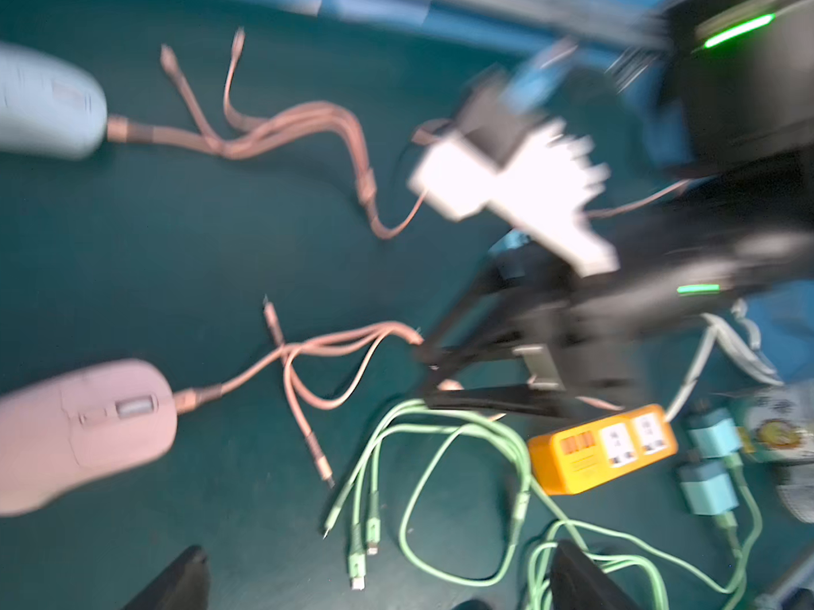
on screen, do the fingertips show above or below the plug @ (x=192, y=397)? below
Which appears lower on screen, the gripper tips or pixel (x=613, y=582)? pixel (x=613, y=582)
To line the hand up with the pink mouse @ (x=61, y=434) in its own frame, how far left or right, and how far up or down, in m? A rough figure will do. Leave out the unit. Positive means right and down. -0.17, 0.05
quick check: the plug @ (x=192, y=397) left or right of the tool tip left
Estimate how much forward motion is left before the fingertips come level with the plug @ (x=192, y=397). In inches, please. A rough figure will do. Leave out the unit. 6
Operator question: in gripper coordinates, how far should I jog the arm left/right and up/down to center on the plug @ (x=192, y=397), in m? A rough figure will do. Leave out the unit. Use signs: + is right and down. -0.12, 0.06
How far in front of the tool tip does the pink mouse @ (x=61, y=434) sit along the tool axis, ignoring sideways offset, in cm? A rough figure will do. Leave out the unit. 10
